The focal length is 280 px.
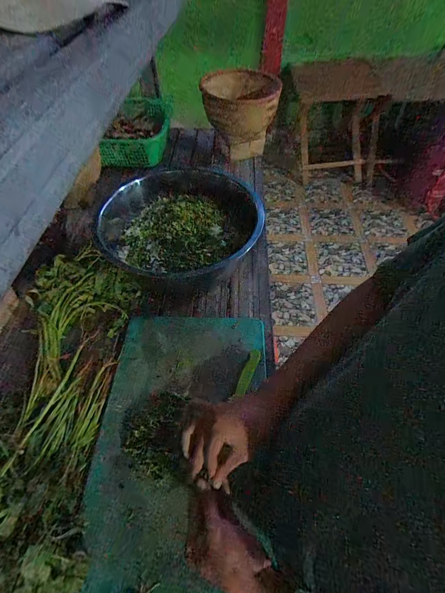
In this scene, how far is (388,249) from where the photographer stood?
197.6 centimetres

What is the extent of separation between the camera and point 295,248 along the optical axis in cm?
201.1

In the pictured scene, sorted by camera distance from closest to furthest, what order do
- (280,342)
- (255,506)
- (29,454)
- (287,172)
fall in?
(255,506) → (29,454) → (280,342) → (287,172)

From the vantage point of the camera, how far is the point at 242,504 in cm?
37.4

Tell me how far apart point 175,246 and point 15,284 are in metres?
0.361

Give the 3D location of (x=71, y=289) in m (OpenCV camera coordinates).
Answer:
(-0.346, -0.015, 0.644)

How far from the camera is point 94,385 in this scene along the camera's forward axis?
1.770ft

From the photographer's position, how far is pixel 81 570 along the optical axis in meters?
0.375

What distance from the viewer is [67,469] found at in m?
0.447

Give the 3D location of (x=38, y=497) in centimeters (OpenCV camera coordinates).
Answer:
(-27.2, 29.7, 41.4)

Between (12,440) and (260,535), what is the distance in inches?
16.21

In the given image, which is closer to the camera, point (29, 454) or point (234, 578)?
point (234, 578)

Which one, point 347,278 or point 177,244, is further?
point 347,278

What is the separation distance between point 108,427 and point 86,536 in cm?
14.6

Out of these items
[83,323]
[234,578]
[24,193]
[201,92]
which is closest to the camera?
[24,193]

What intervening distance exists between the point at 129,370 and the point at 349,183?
8.086 ft

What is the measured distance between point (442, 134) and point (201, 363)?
2363 mm

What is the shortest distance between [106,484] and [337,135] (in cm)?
239.3

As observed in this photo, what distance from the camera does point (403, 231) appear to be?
206.0cm

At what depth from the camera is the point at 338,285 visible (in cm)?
181.5

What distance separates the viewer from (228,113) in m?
0.883

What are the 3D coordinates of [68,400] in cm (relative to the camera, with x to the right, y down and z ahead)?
(-28.3, 19.2, 51.5)
